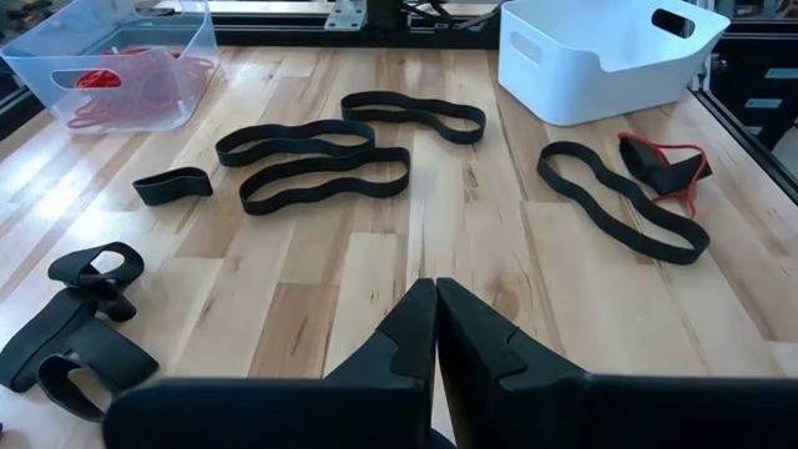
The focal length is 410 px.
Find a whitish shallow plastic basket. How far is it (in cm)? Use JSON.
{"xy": [594, 66], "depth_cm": 35.7}
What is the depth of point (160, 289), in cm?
27.1
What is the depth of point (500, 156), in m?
0.375
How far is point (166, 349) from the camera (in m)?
0.241
